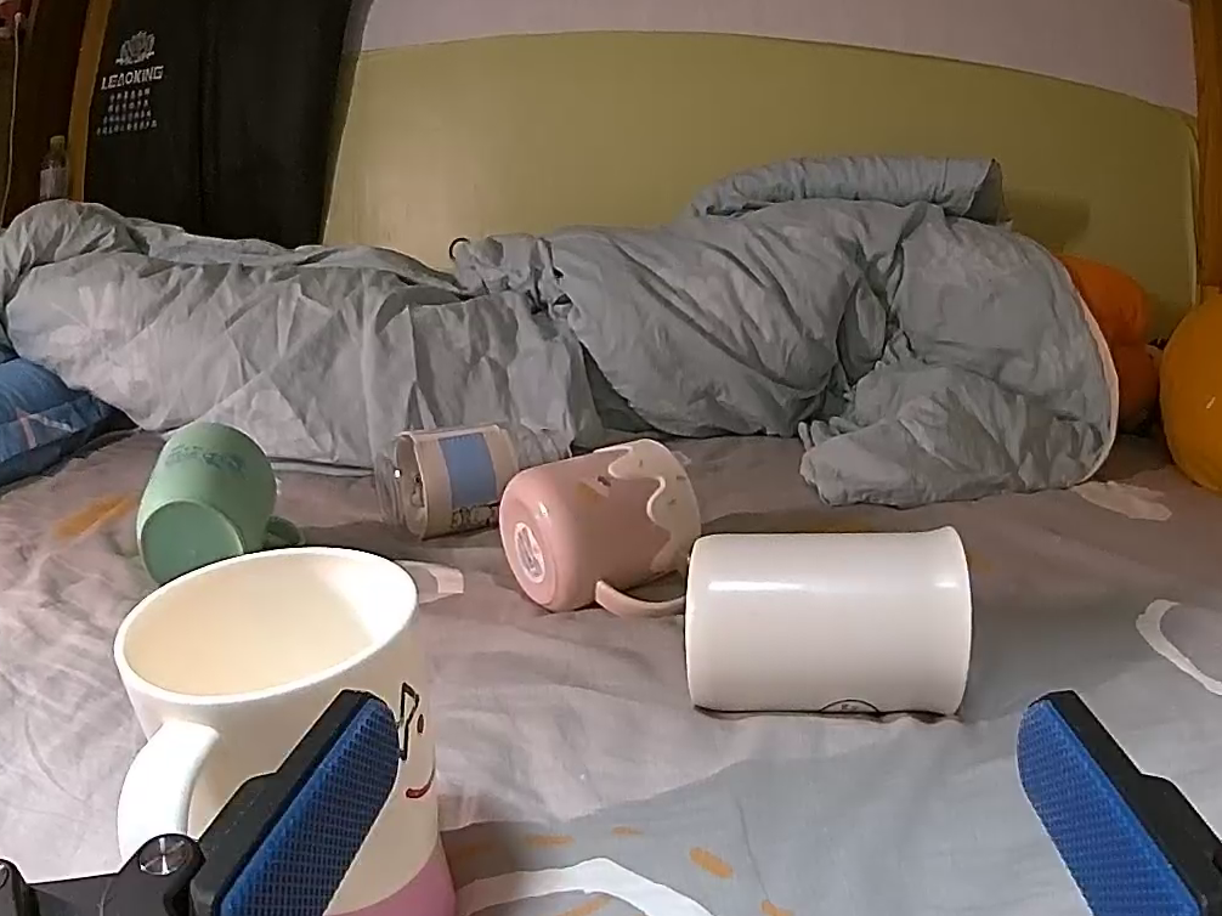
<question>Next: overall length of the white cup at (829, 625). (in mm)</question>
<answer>110mm</answer>
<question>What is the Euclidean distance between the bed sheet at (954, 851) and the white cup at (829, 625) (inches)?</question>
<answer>3.9in</answer>
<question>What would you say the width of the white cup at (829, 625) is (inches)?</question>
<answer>2.9in</answer>
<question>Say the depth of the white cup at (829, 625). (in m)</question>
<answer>0.279m</answer>
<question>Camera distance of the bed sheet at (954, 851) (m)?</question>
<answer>0.209m</answer>
